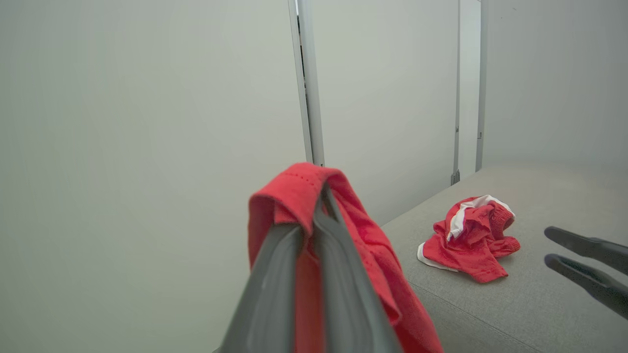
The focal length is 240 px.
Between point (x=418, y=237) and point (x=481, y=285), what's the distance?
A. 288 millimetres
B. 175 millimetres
B
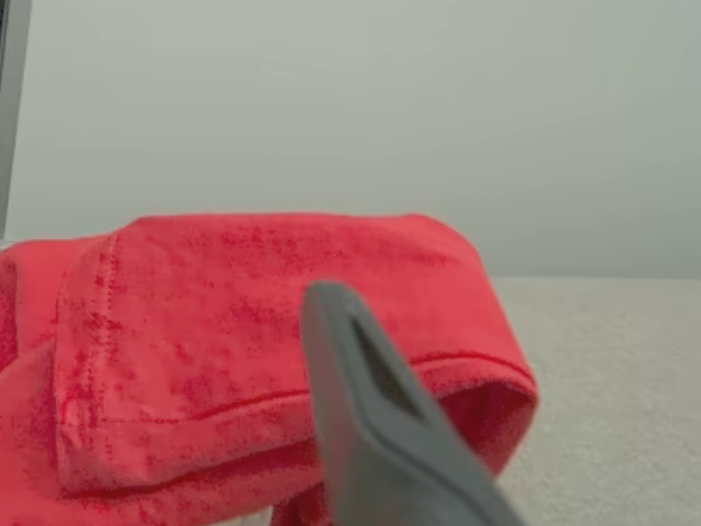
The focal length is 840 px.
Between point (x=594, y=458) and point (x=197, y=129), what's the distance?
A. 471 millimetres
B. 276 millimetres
A
